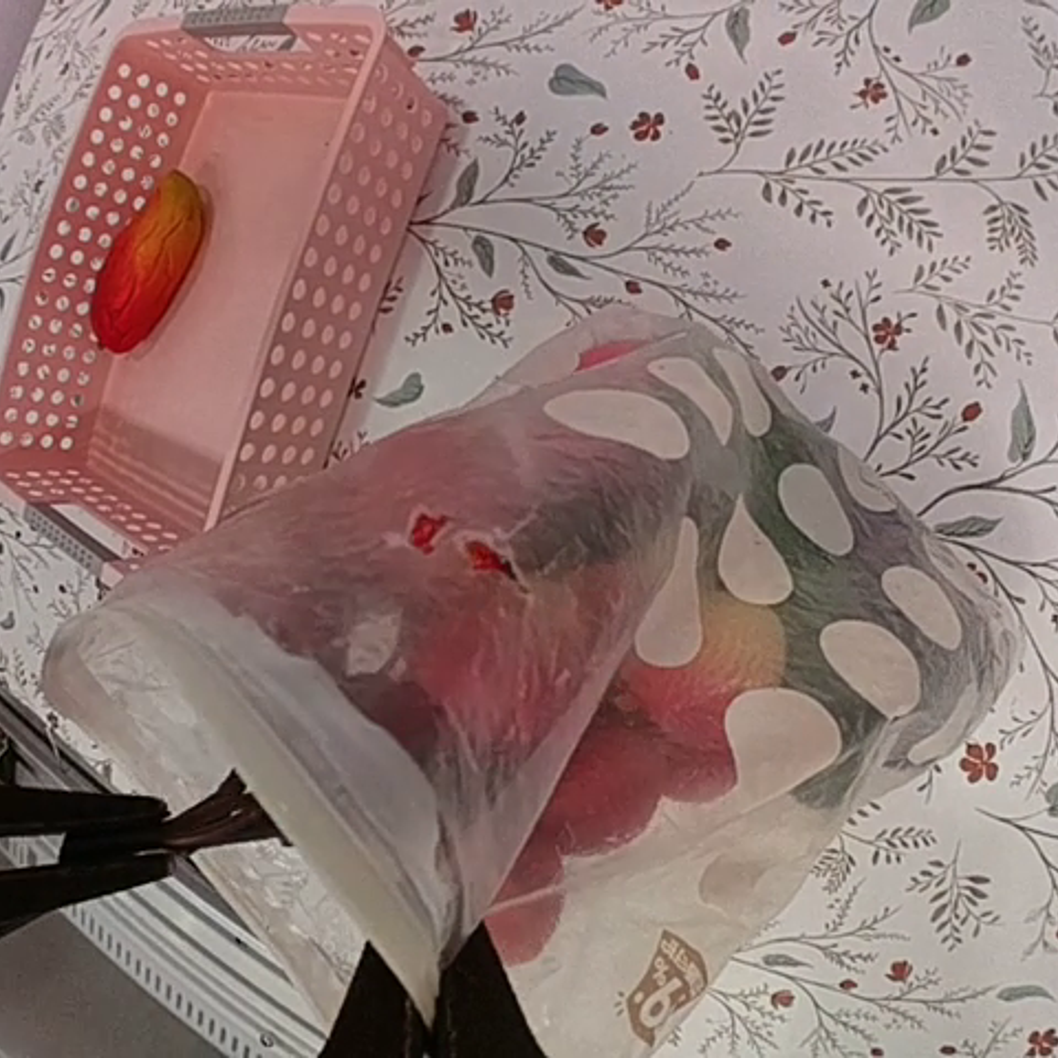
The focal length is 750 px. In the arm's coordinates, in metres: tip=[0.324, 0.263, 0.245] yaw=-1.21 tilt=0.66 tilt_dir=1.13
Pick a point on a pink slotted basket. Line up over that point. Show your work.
Pink slotted basket: at (305, 126)
Going straight down, the gripper lands at: (690, 649)
Error right in the picture ≈ -0.192 m
Error up in the picture ≈ 0.288 m
Picture right, in the arm's axes = (cos(yaw), sin(yaw)) = (cos(-1.21), sin(-1.21)) = (0.353, -0.936)
Picture up, in the arm's axes = (-sin(yaw), cos(yaw)) = (0.936, 0.353)
Move = error right × picture right + error up × picture up = -0.192 × (0.353, -0.936) + 0.288 × (0.936, 0.353) = (0.202, 0.281) m
Goal = tip + move = (0.324, 0.263) + (0.202, 0.281) = (0.526, 0.544) m
Length of the move = √(0.202² + 0.281²) = 0.346 m
Already lined up (within 0.02 m)? 0.346 ≥ 0.02, so no
